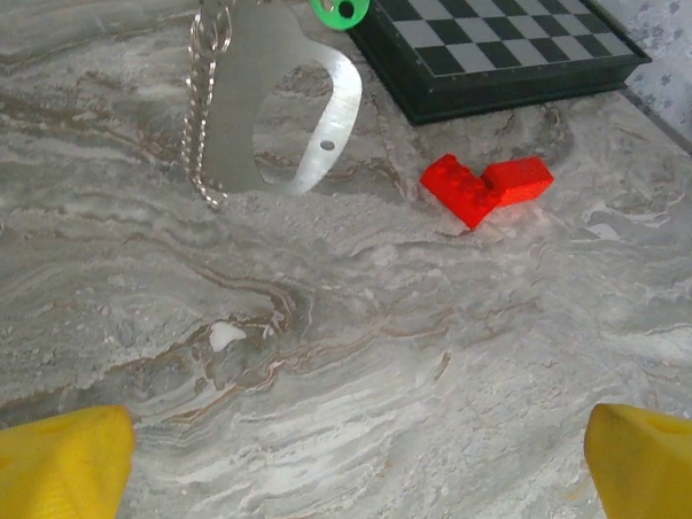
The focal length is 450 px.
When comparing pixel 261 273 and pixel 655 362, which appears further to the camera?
pixel 655 362

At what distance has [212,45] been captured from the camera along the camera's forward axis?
0.196m

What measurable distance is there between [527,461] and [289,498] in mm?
157

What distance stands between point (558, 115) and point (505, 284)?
26.1cm

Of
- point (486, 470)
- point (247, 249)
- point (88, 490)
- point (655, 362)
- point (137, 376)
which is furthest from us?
point (655, 362)

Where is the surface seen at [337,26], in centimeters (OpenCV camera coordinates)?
(-0.3, -8.7, 16.9)

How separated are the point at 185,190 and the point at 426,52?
26.1cm

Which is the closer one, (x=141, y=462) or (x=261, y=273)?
(x=141, y=462)

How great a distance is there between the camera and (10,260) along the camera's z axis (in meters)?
0.272

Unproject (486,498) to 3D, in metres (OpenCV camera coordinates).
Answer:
(0.086, 0.147, 0.273)

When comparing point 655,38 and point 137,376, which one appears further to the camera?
point 655,38

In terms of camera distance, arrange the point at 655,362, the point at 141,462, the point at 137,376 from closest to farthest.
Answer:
the point at 141,462 < the point at 137,376 < the point at 655,362

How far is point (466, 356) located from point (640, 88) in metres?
0.549

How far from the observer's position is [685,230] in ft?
1.520

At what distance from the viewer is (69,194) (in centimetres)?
30.3

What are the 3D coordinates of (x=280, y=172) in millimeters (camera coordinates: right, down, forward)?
(-52, -69, 360)

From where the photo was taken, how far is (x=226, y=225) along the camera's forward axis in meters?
0.323

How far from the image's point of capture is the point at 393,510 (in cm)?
25.7

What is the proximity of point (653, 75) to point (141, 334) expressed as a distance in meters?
0.709

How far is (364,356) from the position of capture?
11.81 inches

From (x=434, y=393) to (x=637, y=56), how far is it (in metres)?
0.517

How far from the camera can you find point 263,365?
280 millimetres

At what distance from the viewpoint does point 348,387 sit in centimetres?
28.6
